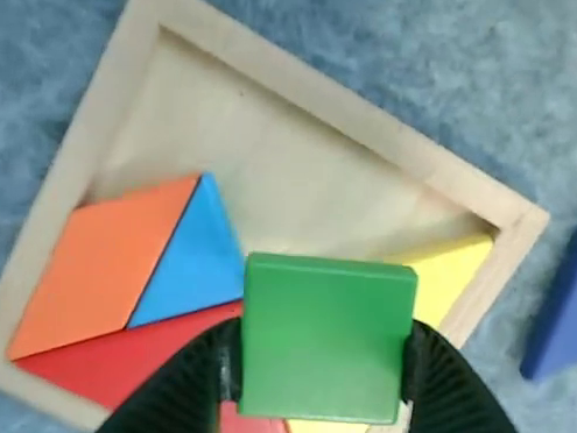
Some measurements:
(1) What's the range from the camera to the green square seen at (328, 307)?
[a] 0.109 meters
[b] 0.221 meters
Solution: [a] 0.109 meters
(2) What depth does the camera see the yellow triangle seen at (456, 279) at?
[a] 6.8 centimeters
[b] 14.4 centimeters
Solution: [b] 14.4 centimeters
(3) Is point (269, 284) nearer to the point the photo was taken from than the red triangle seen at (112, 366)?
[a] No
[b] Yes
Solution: [b] Yes
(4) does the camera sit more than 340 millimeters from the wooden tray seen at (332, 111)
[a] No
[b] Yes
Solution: [a] No
